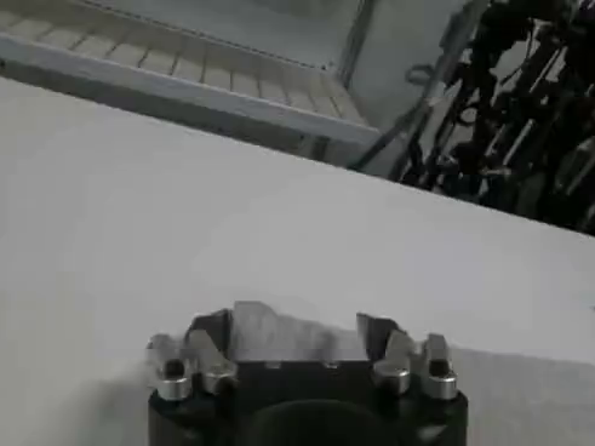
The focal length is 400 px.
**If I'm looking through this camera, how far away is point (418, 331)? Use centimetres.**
~25.8 centimetres

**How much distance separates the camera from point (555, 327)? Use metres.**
~0.306 metres

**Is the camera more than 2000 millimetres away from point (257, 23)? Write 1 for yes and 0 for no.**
0

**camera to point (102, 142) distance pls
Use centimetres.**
~31.9 centimetres

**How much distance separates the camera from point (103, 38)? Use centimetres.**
~71.4 centimetres

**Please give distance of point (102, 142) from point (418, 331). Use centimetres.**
~28.0 centimetres

